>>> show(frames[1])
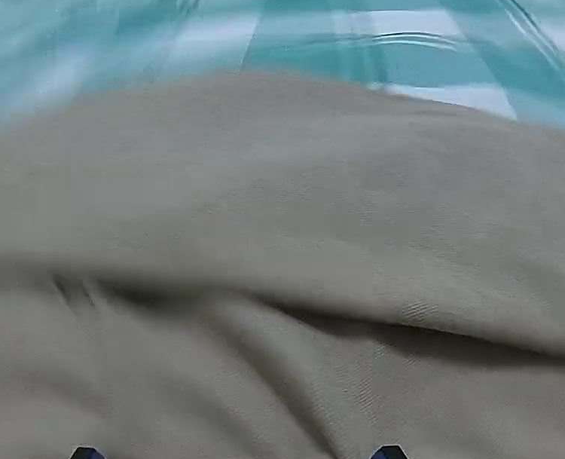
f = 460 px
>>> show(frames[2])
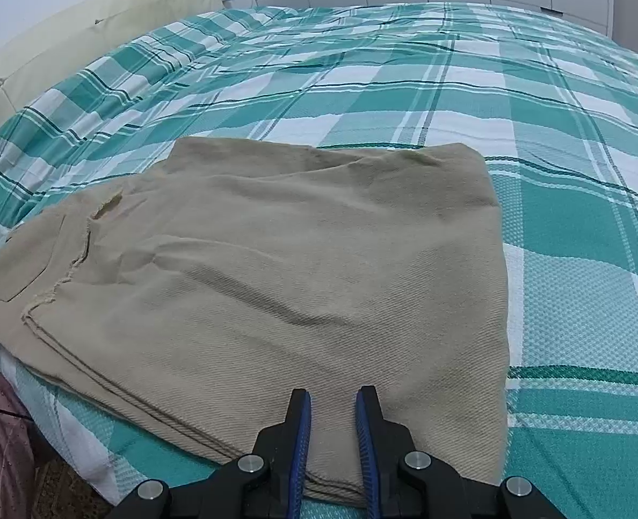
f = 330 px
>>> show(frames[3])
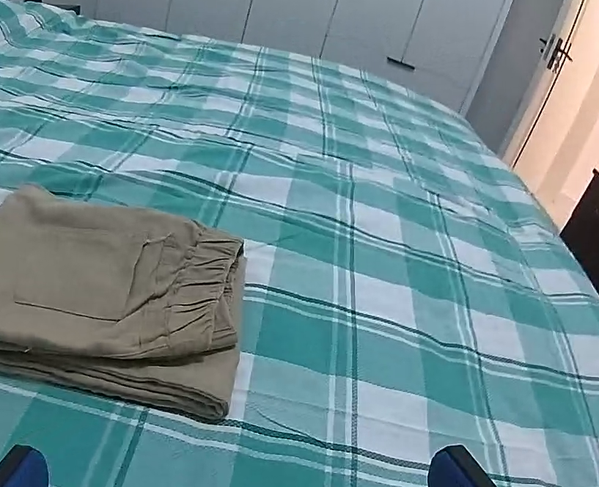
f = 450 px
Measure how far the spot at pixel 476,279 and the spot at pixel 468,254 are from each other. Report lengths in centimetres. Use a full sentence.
The direct distance between the spot at pixel 476,279 and the spot at pixel 468,254 works out to 6.1 centimetres.
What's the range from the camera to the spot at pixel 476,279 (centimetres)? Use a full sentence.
Measured from the camera, the spot at pixel 476,279 is 63.3 centimetres away.
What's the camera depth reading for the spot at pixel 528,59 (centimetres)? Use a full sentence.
The estimated depth of the spot at pixel 528,59 from the camera is 211.2 centimetres.
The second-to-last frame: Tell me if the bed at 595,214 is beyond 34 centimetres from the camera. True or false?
False.
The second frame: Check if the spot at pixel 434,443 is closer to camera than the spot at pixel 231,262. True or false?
True.
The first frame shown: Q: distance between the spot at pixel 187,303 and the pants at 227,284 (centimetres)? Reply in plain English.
Straight-line distance, the spot at pixel 187,303 to the pants at 227,284: 1.6 centimetres.
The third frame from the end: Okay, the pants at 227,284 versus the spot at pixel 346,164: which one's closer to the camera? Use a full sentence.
Of the two, the pants at 227,284 and the spot at pixel 346,164, the one nearest the camera is the pants at 227,284.
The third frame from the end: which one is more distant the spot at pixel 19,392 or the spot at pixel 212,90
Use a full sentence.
Seen from the camera, of the spot at pixel 19,392 and the spot at pixel 212,90 the further one is the spot at pixel 212,90.
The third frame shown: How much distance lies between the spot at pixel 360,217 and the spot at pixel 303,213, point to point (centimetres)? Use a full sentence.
The straight-line distance between the spot at pixel 360,217 and the spot at pixel 303,213 is 9.2 centimetres.
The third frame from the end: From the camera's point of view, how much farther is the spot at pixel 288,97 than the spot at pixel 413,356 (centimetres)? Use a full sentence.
The difference in camera distance, the spot at pixel 288,97 minus the spot at pixel 413,356, is 10.9 centimetres.
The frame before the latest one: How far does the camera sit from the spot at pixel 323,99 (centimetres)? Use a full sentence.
The depth of the spot at pixel 323,99 is 36.8 centimetres.
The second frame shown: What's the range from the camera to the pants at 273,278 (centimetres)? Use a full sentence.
The depth of the pants at 273,278 is 15.6 centimetres.
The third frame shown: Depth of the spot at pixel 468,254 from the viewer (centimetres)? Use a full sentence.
From the lens, the spot at pixel 468,254 is about 68.3 centimetres away.
